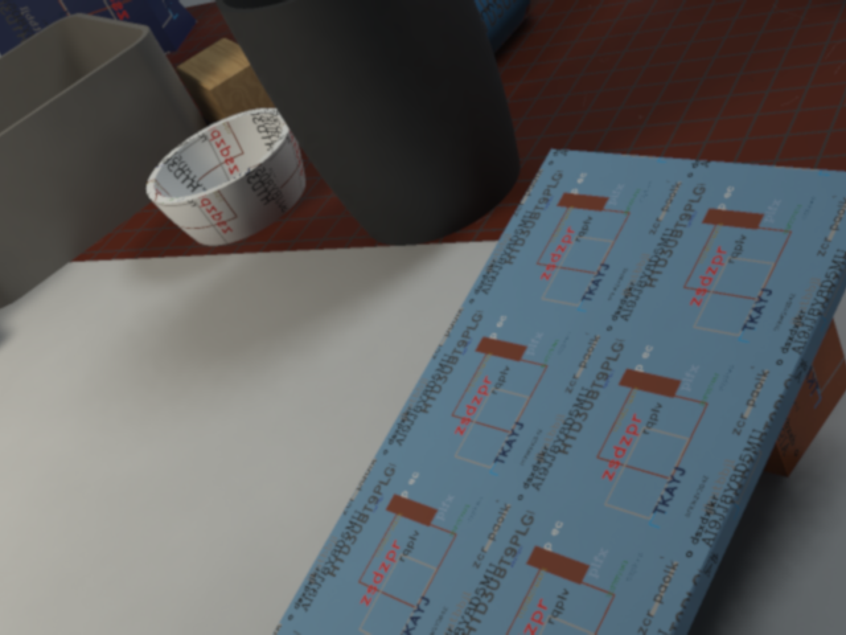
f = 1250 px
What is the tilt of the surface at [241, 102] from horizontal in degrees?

90 deg

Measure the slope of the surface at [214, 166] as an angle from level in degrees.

75 deg

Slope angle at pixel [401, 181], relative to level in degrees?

83 deg

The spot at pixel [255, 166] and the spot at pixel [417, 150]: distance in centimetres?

11.1 cm

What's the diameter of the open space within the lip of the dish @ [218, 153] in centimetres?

6.8 cm

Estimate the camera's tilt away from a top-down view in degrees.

58 deg

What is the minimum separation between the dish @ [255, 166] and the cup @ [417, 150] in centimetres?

3.5 cm

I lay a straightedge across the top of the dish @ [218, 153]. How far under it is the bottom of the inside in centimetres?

2.7 cm

